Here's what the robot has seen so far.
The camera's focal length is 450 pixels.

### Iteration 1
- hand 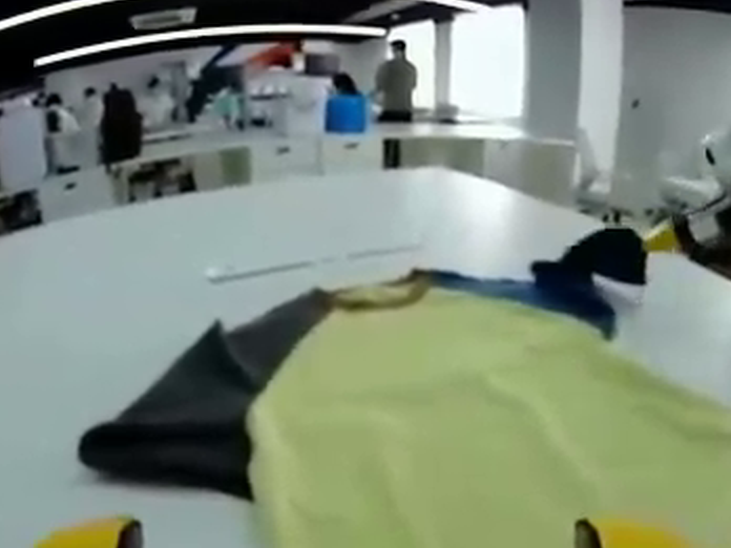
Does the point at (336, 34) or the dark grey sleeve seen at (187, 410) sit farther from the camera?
point at (336, 34)
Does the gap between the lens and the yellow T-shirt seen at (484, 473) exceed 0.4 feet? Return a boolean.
true

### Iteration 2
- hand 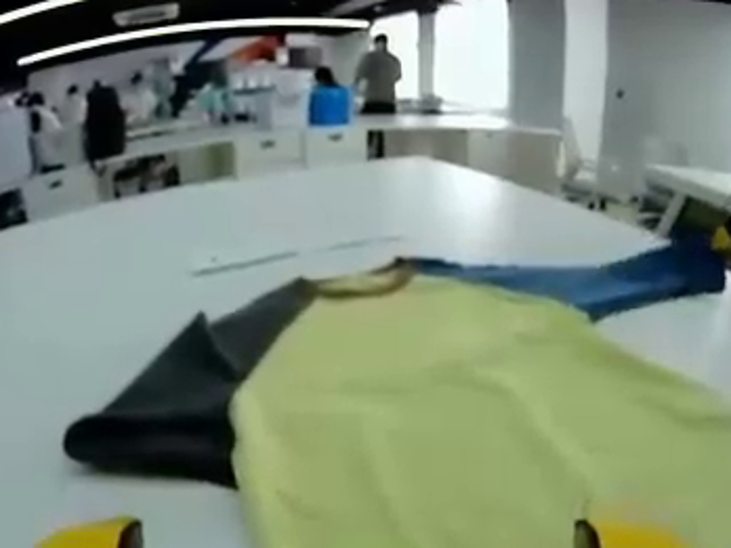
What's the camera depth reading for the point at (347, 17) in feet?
20.4
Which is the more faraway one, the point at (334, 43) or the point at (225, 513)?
point at (334, 43)
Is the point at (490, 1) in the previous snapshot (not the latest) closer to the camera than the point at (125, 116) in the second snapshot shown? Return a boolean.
false

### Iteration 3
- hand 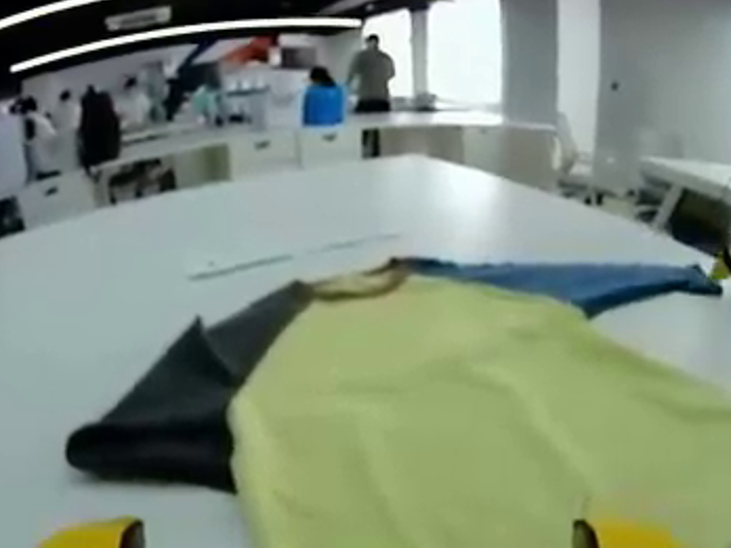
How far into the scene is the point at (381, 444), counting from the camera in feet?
0.8
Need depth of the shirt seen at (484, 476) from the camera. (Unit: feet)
0.7

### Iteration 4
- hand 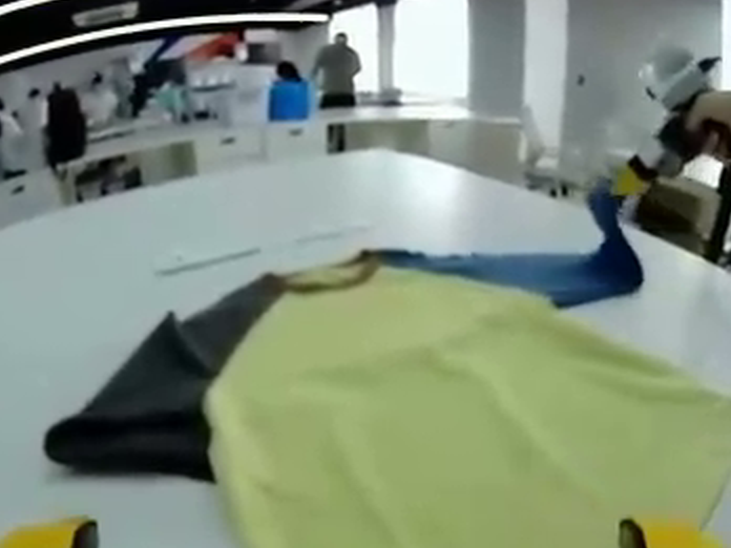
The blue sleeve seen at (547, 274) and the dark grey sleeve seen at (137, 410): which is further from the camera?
blue sleeve

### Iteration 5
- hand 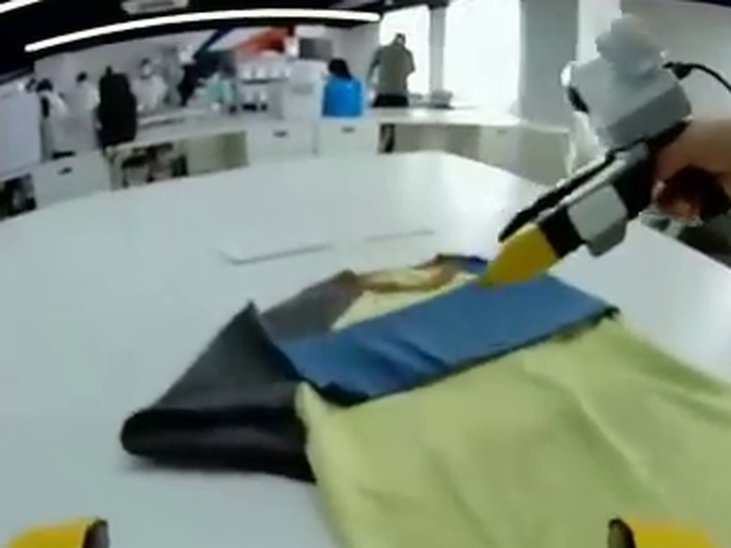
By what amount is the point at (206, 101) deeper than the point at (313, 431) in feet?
16.4
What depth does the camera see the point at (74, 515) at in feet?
0.6
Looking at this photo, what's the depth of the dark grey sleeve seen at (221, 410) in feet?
0.8
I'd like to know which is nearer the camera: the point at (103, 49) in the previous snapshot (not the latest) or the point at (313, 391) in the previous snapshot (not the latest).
point at (313, 391) in the previous snapshot (not the latest)
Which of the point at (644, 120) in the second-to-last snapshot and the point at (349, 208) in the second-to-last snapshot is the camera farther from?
point at (644, 120) in the second-to-last snapshot
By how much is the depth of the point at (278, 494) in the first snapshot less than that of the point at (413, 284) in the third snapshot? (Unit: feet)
0.8
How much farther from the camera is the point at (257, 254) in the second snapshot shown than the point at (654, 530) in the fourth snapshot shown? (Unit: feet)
1.6
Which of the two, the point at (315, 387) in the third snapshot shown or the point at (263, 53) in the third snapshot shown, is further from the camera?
point at (263, 53) in the third snapshot shown
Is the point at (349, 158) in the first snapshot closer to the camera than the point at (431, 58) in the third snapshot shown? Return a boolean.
true
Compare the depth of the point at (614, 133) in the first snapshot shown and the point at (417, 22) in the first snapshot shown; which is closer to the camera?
point at (614, 133) in the first snapshot shown
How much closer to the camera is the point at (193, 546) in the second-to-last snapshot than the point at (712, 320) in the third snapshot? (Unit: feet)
0.7
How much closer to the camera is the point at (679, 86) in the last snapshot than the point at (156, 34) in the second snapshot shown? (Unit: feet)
16.2
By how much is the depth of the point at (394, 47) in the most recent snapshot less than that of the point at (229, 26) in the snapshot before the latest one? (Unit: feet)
6.2
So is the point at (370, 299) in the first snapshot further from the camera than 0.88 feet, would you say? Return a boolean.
true
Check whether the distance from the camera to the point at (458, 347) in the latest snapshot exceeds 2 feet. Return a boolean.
false
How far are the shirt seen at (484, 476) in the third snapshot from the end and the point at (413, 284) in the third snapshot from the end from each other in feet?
0.8
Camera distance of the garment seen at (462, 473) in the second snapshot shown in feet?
0.8
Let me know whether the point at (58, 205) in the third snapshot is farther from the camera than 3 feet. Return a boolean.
true
